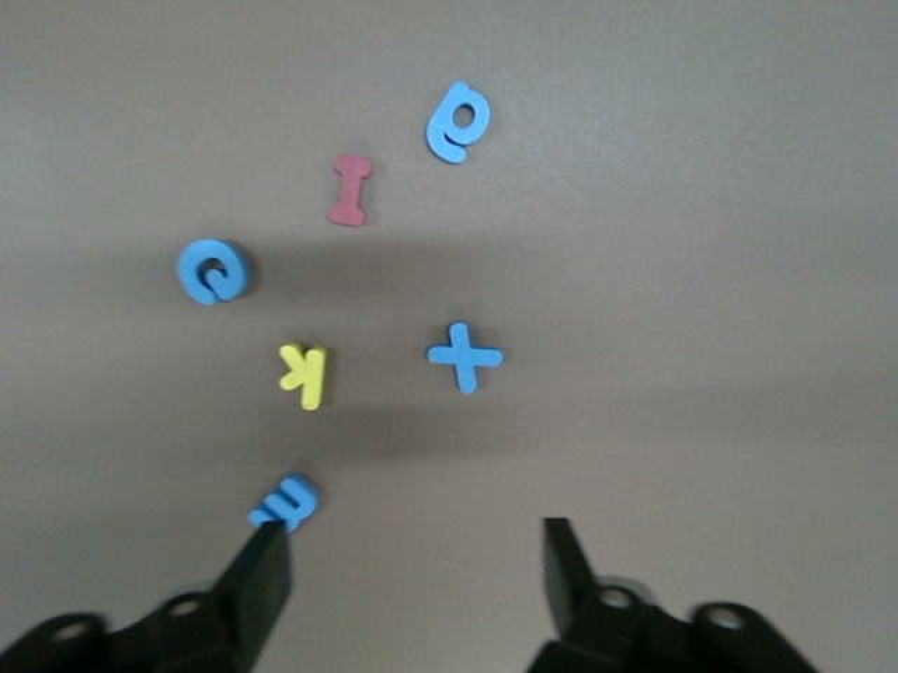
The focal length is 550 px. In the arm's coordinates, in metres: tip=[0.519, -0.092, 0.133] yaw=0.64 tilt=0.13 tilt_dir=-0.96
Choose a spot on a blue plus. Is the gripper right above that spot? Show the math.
Blue plus: pixel (465, 356)
Spot straight below the gripper: (430, 389)
Gap right in the image: about 0.019 m
Gap up in the image: about 0.020 m
Image right, in the arm's axes = (cos(yaw), sin(yaw)) = (cos(0.64), sin(0.64)) = (0.802, 0.597)
Image up, in the arm's axes = (-sin(yaw), cos(yaw)) = (-0.597, 0.802)
Move = gap right * image right + gap up * image up = 0.019 * (0.802, 0.597) + 0.020 * (-0.597, 0.802) = (0.003, 0.027) m
Target = tip + move = (0.519, -0.092) + (0.003, 0.027) = (0.522, -0.065) m
Distance to move = sqrt(0.003^2 + 0.027^2) = 0.027 m
Lined up (within 0.02 m)? 0.027 >= 0.02, so no
